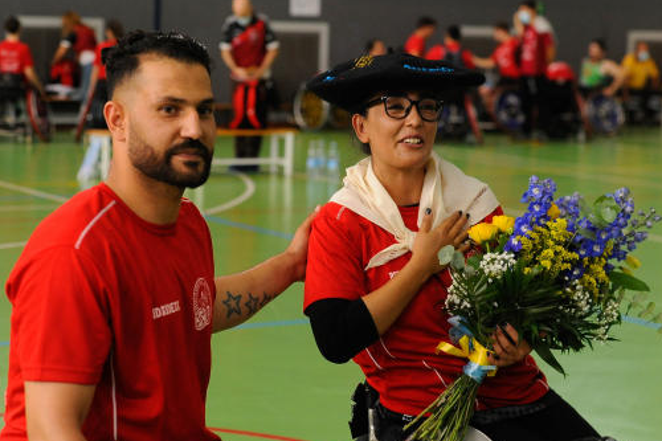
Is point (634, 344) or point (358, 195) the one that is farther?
point (634, 344)

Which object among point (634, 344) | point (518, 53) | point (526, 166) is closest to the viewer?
point (634, 344)

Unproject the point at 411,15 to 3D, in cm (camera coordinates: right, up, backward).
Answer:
(150, 385, -2420)

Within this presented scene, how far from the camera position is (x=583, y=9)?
25.9 m

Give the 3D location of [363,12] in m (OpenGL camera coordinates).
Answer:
(0.60, 3.84, -23.88)

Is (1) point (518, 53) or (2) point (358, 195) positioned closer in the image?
(2) point (358, 195)

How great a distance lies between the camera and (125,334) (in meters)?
2.44

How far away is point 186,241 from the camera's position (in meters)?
2.66

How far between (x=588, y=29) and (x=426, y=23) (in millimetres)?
8340

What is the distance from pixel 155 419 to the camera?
8.17ft

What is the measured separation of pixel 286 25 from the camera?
23165mm

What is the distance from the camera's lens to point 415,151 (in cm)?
325

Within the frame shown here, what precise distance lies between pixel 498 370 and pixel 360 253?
1.46 feet

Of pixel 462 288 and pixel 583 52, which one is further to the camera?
pixel 583 52

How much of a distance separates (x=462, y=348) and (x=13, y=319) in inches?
43.0

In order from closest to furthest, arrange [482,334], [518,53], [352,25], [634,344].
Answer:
[482,334], [634,344], [518,53], [352,25]

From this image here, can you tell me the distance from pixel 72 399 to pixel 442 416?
3.26 ft

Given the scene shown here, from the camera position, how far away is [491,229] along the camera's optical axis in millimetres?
2993

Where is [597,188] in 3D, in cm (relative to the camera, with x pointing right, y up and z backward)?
(283, 34, -1364)

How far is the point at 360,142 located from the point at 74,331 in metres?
1.31

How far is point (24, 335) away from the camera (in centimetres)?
230

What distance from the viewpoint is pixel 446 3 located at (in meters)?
24.5

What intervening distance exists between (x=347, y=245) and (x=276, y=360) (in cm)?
305
